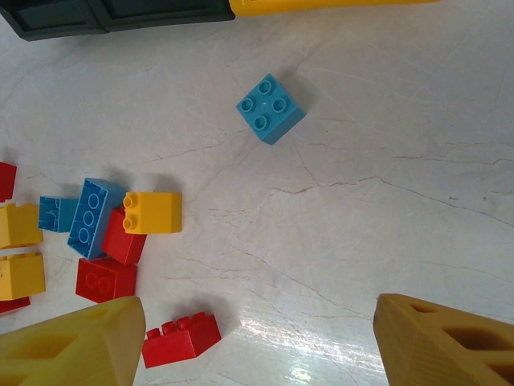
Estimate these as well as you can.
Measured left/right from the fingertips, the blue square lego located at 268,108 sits 0.8 cm right.
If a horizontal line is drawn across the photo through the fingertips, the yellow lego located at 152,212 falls above it.
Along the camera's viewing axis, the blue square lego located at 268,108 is 20.1 cm out.
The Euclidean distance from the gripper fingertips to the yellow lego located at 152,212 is 16.6 cm.
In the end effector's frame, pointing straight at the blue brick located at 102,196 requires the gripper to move down.
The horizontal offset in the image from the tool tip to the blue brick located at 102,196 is 13.0 cm left.
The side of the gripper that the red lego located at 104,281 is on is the left.
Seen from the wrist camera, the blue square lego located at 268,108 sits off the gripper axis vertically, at 3.2 cm up.
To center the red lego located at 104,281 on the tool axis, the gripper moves 12.5 cm left and 10.7 cm down.
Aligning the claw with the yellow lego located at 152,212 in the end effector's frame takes 7.8 cm left and 4.5 cm down.
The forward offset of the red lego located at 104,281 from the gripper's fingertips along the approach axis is 13.3 cm.
